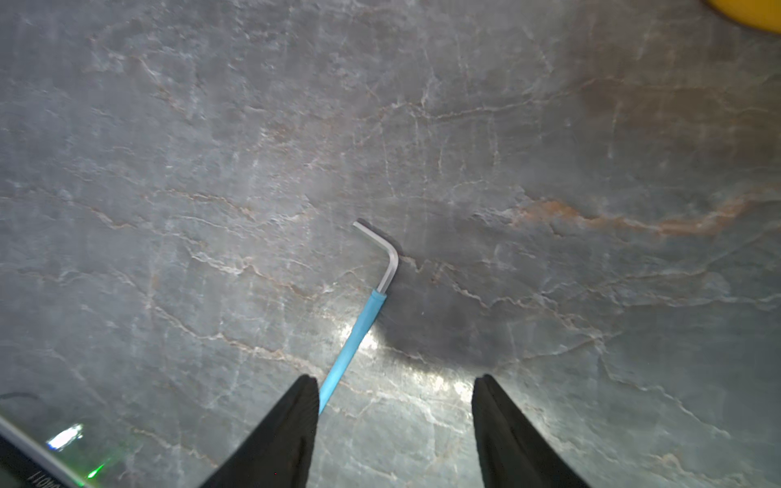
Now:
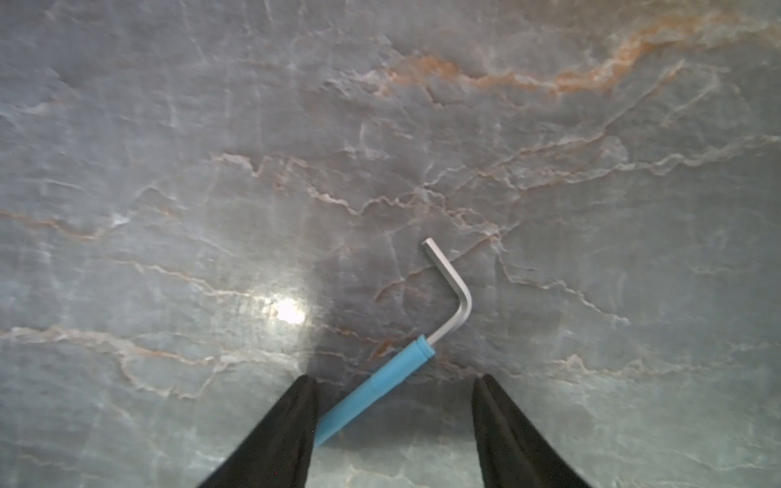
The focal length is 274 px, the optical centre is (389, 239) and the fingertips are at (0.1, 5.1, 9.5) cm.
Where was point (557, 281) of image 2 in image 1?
[655, 385]
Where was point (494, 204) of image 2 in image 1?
[599, 314]
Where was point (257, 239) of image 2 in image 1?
[413, 314]
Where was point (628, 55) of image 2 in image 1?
[731, 210]
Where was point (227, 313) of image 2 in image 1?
[386, 362]
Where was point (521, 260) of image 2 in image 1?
[621, 362]
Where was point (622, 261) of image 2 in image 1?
[723, 380]
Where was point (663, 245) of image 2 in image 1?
[768, 372]
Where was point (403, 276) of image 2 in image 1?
[518, 358]
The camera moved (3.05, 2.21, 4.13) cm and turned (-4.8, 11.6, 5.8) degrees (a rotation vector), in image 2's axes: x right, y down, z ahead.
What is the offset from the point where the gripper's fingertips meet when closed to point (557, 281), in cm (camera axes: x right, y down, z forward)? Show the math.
Same point in image 1: (655, 385)
Lens distortion: small, but non-square pixels can throw off triangulation
Estimated depth ≈ 9.5 cm
Right of the camera ≈ 5.8 cm
Down from the camera ≈ 1.3 cm
From the fingertips = (right, down, depth) - fingertips = (5.8, 1.3, 9.5) - (0.1, 5.1, 9.5) = (5.7, -3.8, 0.0) cm
Would the fingertips close on that exact spot? no
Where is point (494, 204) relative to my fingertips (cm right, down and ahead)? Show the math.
Same point in image 1: (599, 314)
Lens distortion: small, but non-square pixels can throw off triangulation
Estimated depth ≈ 9.1 cm
Right of the camera = (x - centre x) × depth / focal length = (494 - 389) × 9.1 / 274 = 3.5 cm
Down from the camera = (y - centre y) × depth / focal length = (204 - 239) × 9.1 / 274 = -1.2 cm
From the fingertips = (right, down, depth) - fingertips = (3.5, -1.2, 9.1) - (0.1, 5.1, 9.5) = (3.4, -6.3, -0.4) cm
Would the fingertips close on that exact spot? no
